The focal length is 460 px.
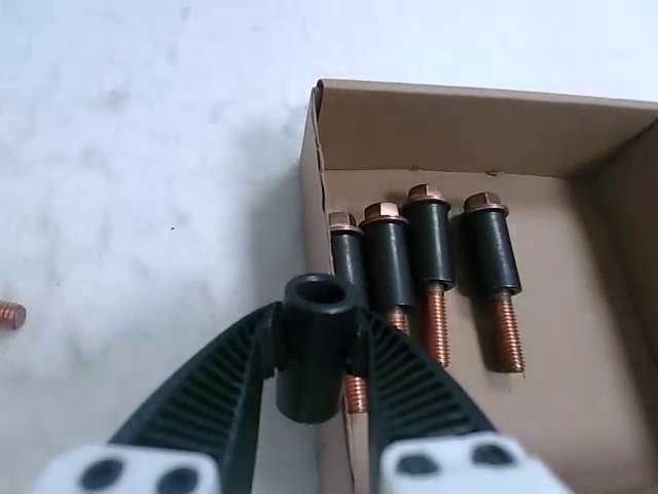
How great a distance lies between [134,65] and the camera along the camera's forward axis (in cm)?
22.2

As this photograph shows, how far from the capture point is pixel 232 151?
0.212 metres

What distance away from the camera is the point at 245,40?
24.2 centimetres

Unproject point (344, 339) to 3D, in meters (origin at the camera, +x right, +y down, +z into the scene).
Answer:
(0.002, 0.024, 0.123)

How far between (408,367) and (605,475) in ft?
0.448

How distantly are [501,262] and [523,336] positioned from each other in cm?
3.5

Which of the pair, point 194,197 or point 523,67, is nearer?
point 194,197

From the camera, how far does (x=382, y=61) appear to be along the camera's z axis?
0.835 feet

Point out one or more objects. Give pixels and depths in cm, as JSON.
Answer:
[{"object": "cardboard box", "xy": [464, 128], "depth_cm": 19.8}, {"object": "sleeve", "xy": [312, 372], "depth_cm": 12.5}]

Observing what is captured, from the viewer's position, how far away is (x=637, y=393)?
20.1cm

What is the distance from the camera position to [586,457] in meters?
0.185

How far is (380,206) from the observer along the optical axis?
19.5cm

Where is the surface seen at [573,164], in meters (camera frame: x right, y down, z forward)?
(0.115, -0.041, 0.228)

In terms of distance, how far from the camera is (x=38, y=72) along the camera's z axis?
21.0 cm

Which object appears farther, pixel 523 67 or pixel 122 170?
pixel 523 67

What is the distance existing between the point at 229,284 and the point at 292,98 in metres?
0.102

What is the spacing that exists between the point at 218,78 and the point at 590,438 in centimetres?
23.1

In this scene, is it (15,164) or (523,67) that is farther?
(523,67)
